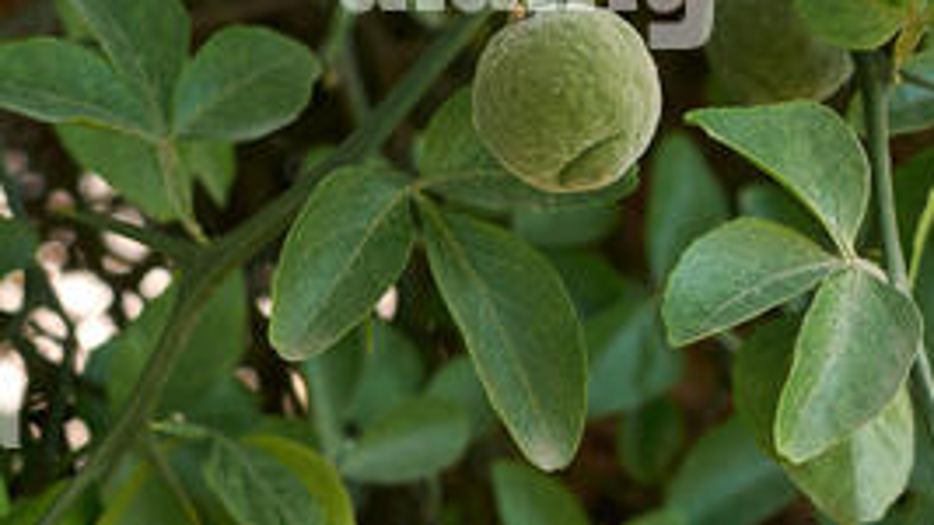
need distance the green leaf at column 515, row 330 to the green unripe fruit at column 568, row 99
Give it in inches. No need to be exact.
That's roughly 2 inches.
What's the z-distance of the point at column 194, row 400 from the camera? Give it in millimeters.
Depth: 682 millimeters.
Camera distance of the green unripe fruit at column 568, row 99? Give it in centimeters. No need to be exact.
I'd estimate 52 centimeters.
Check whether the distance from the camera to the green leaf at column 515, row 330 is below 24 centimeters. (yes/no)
No
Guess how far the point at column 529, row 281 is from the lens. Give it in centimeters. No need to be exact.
I'd estimate 56 centimeters.
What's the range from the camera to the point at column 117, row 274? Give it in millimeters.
Close to 760 millimeters.
